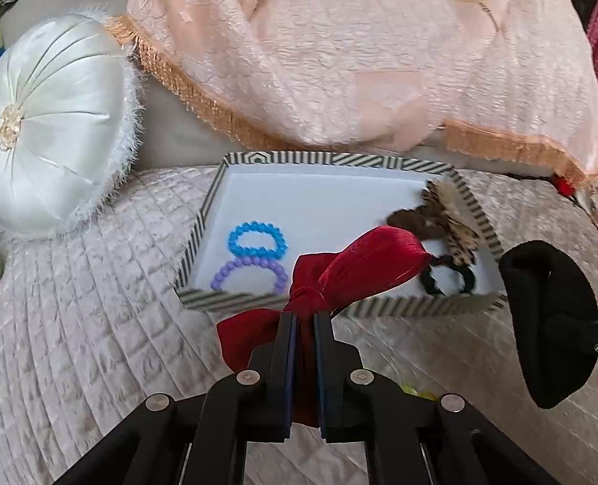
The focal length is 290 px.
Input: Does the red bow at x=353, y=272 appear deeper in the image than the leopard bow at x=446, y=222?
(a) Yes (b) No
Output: b
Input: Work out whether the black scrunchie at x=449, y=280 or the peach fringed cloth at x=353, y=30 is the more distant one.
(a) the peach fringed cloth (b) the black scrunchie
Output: a
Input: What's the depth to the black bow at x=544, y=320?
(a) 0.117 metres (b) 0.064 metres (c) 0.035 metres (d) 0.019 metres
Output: a
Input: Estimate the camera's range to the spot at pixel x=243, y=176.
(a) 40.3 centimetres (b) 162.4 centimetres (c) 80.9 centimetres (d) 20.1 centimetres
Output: a
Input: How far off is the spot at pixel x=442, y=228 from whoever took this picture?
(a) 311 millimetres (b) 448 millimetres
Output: a
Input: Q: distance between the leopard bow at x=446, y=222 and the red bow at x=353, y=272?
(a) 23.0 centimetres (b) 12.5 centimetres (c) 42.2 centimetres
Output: a
